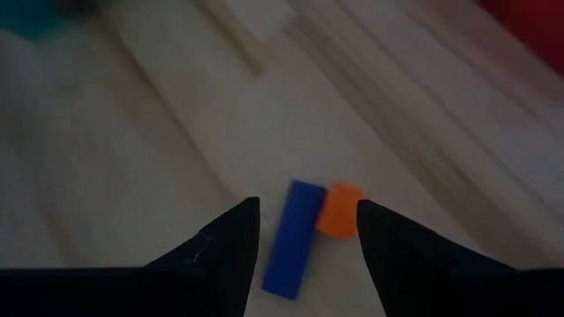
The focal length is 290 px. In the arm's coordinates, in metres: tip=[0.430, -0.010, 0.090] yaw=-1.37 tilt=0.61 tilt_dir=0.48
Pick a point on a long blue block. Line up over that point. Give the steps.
Long blue block: at (293, 238)
Going straight down, the gripper lands at: (322, 215)
Gap right in the image ≈ -0.020 m
Gap up in the image ≈ -0.013 m
Image right, in the arm's axes = (cos(yaw), sin(yaw)) = (cos(-1.37), sin(-1.37)) = (0.199, -0.980)
Image up, in the arm's axes = (-sin(yaw), cos(yaw)) = (0.980, 0.199)
Move = gap right × image right + gap up × image up = -0.020 × (0.199, -0.980) + (-0.013) × (0.980, 0.199) = (-0.017, 0.017) m
Goal = tip + move = (0.430, -0.010) + (-0.017, 0.017) = (0.413, 0.007) m
Distance to move = √((-0.017)² + 0.017²) = 0.024 m
Lined up already (within 0.02 m)? 0.024 ≥ 0.02, so no
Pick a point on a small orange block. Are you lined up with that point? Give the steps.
Small orange block: at (339, 211)
Going straight down, the gripper lands at: (322, 215)
Gap right in the image ≈ 0.011 m
Gap up in the image ≈ 0.003 m
Image right, in the arm's axes = (cos(yaw), sin(yaw)) = (cos(-1.37), sin(-1.37)) = (0.199, -0.980)
Image up, in the arm's axes = (-sin(yaw), cos(yaw)) = (0.980, 0.199)
Move = gap right × image right + gap up × image up = 0.011 × (0.199, -0.980) + 0.003 × (0.980, 0.199) = (0.005, -0.010) m
Goal = tip + move = (0.430, -0.010) + (0.005, -0.010) = (0.435, -0.020) m
Distance to move = √(0.005² + (-0.010)²) = 0.011 m
Lined up (within 0.02 m)? 0.011 < 0.02, so yes
